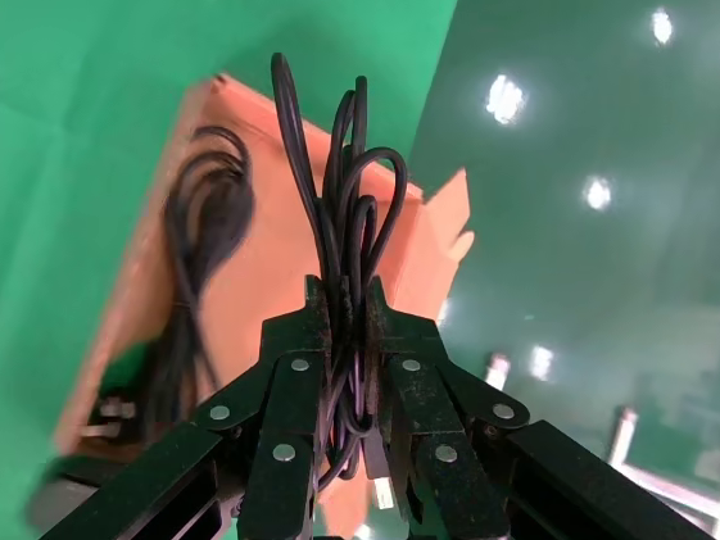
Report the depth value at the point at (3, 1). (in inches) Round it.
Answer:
11 inches
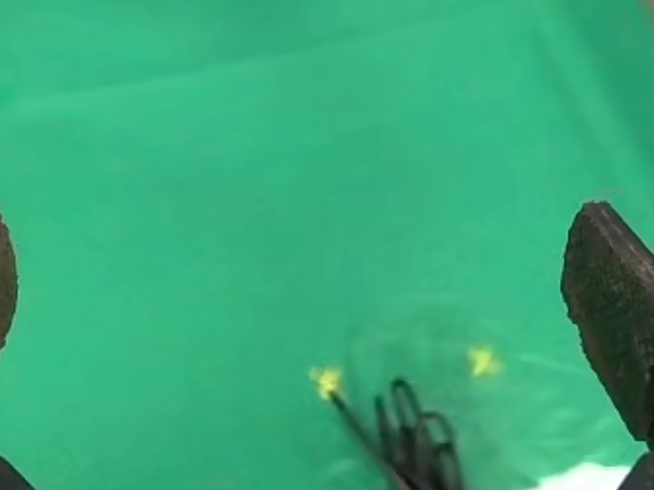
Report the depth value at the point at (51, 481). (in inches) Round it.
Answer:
14 inches
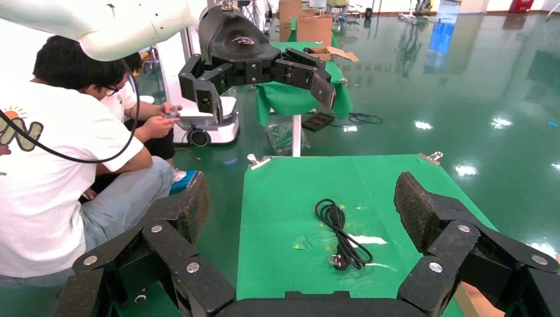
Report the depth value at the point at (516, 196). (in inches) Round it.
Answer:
69 inches
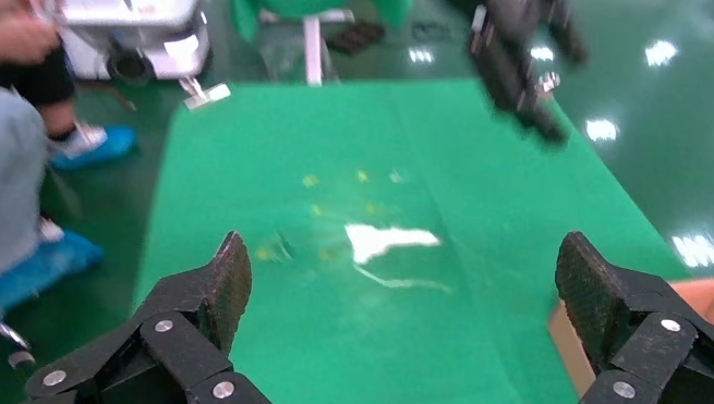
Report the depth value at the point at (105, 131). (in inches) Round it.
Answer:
68 inches
